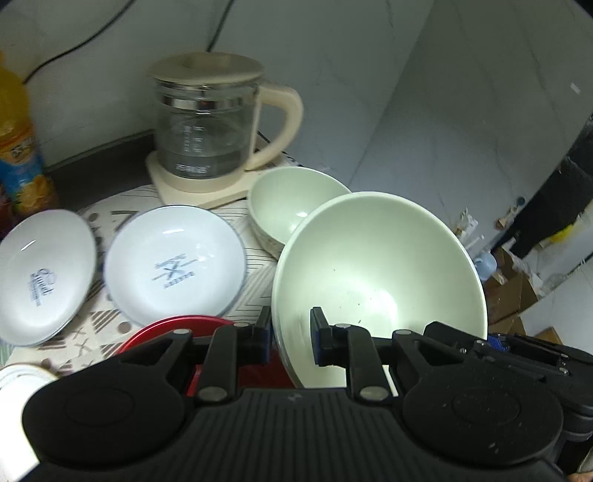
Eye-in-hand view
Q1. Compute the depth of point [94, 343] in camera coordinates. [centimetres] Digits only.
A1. 23.6

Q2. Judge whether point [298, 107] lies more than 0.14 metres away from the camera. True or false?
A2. True

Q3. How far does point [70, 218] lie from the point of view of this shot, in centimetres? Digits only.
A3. 28.1

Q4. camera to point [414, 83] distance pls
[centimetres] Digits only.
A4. 69.9

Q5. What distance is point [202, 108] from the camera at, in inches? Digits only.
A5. 10.9

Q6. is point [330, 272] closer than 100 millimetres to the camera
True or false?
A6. False

